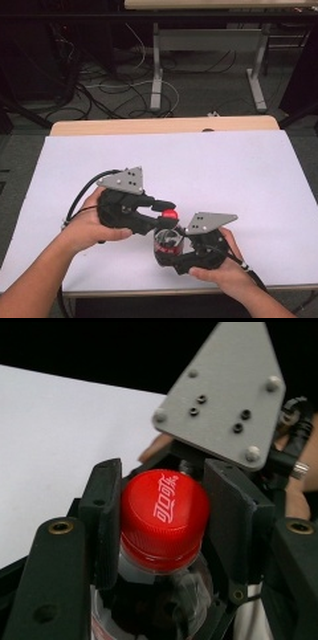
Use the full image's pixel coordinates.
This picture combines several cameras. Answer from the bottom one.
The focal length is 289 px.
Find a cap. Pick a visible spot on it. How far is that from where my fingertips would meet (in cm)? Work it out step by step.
Where the fingertips would meet: pixel (168, 486), depth ≈ 11.2 cm
Cap: pixel (163, 511), depth ≈ 9.5 cm
Ahead = object depth − fingertip depth = 9.5 − 11.2 = -1.7 cm
Right of the fingertips ≈ -0.3 cm
Down from the fingertips ≈ 0.8 cm
Total distance = √(ahead² + right² + down²) = √((-1.7)² + (-0.3)² + 0.8²) = 1.9 cm
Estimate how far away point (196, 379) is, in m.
0.136
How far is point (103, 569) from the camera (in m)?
0.081
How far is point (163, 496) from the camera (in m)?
0.099
